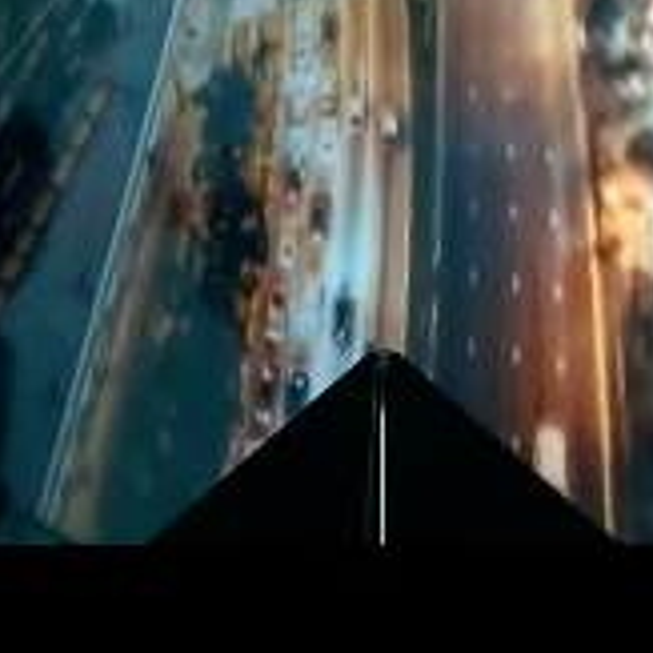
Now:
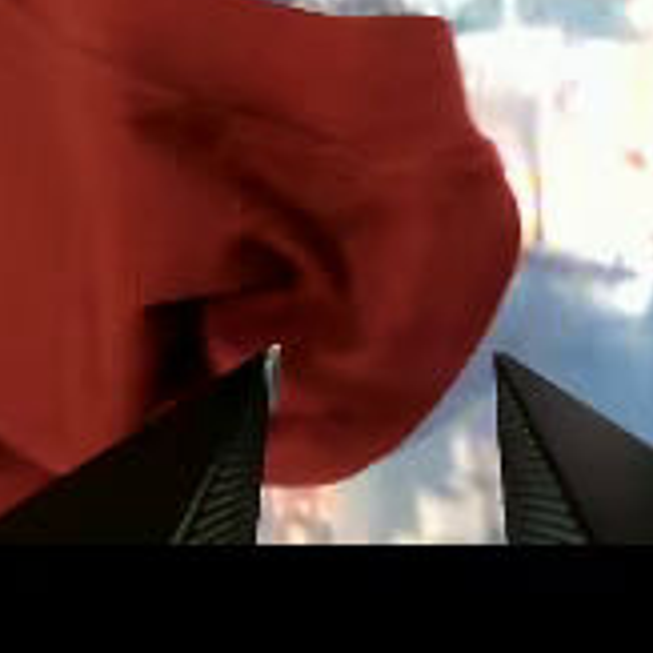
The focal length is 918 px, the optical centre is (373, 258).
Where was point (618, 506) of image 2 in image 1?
on the gripper
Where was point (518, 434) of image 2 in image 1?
on the gripper
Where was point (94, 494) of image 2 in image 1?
on the gripper
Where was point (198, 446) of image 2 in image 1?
on the gripper
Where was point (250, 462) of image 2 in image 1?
on the gripper
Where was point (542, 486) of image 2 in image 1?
on the gripper
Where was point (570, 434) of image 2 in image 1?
on the gripper
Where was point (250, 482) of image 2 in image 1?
on the gripper
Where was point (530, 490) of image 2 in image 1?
on the gripper
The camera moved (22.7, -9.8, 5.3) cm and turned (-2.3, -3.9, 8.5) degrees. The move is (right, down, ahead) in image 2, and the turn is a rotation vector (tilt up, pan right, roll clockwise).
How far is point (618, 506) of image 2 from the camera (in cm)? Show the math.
Match in image 1: it moves with the camera, so can't triangulate
Depth by eye ~ 13.2 cm
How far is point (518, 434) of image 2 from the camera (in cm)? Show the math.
Match in image 1: it moves with the camera, so can't triangulate
Depth by eye ~ 17.5 cm
